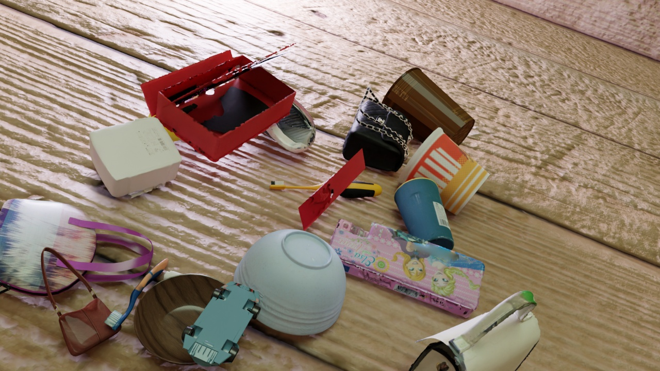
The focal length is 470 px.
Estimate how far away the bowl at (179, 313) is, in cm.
54.3
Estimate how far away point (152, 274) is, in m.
0.55
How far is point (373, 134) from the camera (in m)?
0.87
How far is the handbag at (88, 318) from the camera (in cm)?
50.8
